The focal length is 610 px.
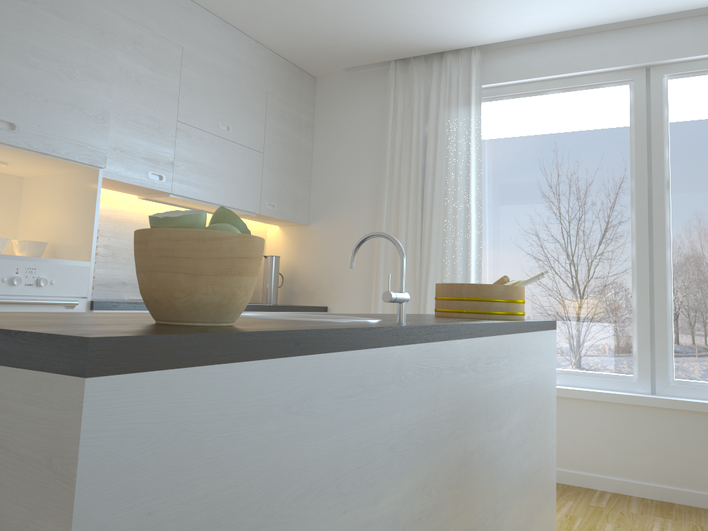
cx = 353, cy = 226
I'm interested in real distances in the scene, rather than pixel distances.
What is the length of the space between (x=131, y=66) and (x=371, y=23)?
1462 mm

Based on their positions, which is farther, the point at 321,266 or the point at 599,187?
the point at 321,266

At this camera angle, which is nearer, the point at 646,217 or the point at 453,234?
the point at 646,217

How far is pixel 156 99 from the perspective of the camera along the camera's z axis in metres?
3.33

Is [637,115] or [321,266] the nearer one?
[637,115]

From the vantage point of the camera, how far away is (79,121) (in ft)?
8.76

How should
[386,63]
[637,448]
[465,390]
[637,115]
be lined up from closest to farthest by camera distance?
[465,390] → [637,448] → [637,115] → [386,63]

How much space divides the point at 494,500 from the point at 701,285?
2259 millimetres

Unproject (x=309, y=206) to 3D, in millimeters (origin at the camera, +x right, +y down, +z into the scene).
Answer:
(-338, -155, 4633)

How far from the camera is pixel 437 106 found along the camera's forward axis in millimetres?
4176

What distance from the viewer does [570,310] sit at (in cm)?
373

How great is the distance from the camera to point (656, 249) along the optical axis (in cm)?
352

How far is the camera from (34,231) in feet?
9.69

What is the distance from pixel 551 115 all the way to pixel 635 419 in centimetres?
189

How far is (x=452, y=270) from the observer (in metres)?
3.93

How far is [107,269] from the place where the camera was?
3.49 metres

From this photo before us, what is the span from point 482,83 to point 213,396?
3674 mm

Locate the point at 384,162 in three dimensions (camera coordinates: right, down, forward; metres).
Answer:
(0.21, -0.45, 4.30)

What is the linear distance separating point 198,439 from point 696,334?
3396 millimetres

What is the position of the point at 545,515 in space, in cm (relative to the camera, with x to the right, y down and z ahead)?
(75, 114, 241)

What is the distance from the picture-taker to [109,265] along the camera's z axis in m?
3.50

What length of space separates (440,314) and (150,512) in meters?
1.96

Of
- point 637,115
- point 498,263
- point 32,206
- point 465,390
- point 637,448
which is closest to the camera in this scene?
point 465,390
